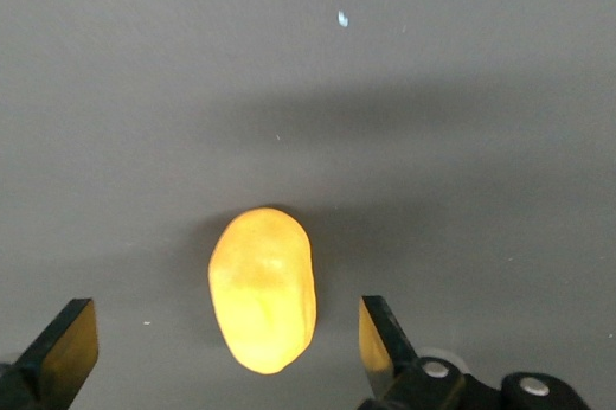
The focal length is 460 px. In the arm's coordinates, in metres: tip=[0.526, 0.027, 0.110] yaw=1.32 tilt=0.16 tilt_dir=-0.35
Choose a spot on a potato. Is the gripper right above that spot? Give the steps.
Potato: at (263, 289)
Where the gripper would land: (241, 233)
Gap right in the image ≈ 0.011 m
Gap up in the image ≈ -0.023 m
Image right, in the arm's axes = (cos(yaw), sin(yaw)) = (cos(1.32), sin(1.32)) = (0.248, 0.969)
Image up, in the arm's axes = (-sin(yaw), cos(yaw)) = (-0.969, 0.248)
Move = gap right × image right + gap up × image up = 0.011 × (0.248, 0.969) + (-0.023) × (-0.969, 0.248) = (0.025, 0.005) m
Goal = tip + move = (0.526, 0.027) + (0.025, 0.005) = (0.551, 0.032) m
Distance to move = √(0.025² + 0.005²) = 0.025 m
Lined up (within 0.02 m)? 0.025 ≥ 0.02, so no
